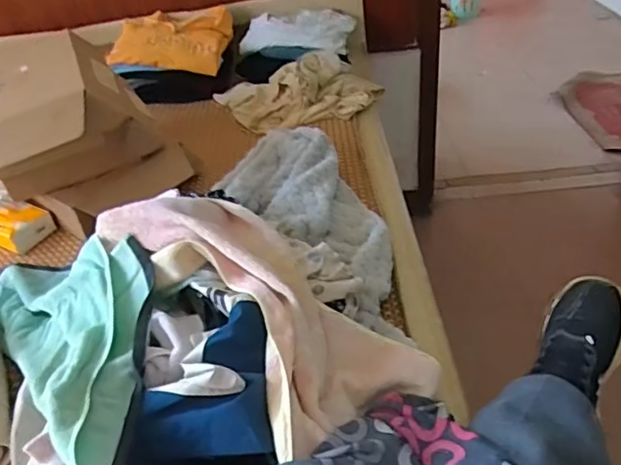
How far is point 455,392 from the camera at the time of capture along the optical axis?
74.9 centimetres

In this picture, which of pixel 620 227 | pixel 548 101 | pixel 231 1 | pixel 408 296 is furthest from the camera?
pixel 548 101

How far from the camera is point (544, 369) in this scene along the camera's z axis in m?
0.69

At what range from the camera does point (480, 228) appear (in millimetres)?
2044

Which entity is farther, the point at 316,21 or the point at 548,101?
the point at 548,101

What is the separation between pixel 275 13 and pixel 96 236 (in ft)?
3.26

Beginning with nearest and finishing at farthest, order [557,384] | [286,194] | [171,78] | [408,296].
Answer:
[557,384] < [408,296] < [286,194] < [171,78]

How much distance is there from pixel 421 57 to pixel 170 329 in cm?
132.0

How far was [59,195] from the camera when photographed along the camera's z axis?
107.1 centimetres

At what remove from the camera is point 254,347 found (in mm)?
655

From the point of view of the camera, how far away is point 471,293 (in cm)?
202.7

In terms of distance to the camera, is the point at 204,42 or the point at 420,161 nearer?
the point at 204,42

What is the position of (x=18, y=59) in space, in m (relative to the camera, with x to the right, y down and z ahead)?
(-0.547, -0.325, 1.085)

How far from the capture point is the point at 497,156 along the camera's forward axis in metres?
2.30

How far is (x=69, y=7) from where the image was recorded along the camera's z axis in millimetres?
1652

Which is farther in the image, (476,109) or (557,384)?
(476,109)

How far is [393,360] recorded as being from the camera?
71.1 centimetres

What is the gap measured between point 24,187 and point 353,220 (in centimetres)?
59.3

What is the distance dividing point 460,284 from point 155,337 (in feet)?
5.00

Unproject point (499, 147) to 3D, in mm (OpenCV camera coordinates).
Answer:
(759, -340, 2321)

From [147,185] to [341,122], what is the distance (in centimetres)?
44.8

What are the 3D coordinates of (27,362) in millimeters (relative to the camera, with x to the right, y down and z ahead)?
(-370, 170, 756)

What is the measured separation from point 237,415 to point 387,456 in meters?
0.17
